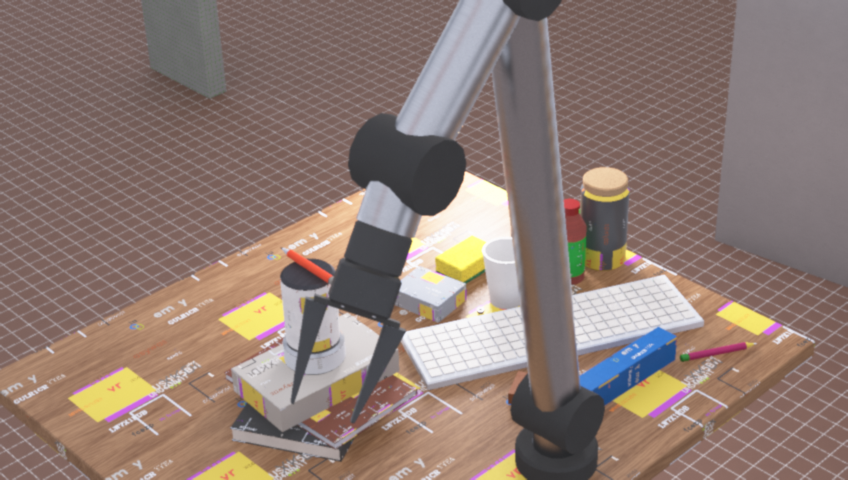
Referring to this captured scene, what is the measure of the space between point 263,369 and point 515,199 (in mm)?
533

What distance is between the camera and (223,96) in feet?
14.251

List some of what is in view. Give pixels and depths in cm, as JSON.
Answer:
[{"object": "keyboard", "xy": [503, 336], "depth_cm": 216.6}, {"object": "box", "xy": [316, 391], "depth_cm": 198.1}]

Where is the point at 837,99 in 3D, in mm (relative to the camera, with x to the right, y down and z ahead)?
(902, -307, 3221)

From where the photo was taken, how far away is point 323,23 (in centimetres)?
476.3

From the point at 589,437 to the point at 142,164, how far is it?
7.784ft

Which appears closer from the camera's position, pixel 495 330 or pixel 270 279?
pixel 495 330

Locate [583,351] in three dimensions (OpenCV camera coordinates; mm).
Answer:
(232, 162, 2147)

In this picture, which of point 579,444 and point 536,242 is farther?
point 579,444

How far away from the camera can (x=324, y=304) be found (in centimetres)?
151.7

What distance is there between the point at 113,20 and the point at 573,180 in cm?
179.1

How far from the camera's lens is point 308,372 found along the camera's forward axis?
2.002 m

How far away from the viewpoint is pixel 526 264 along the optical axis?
171.8 cm

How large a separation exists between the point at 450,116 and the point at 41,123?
2.969 meters

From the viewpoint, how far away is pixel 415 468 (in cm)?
195.3

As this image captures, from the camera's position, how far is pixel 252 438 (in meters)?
1.999

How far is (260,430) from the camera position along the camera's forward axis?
199.3cm

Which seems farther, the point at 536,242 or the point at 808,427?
the point at 808,427
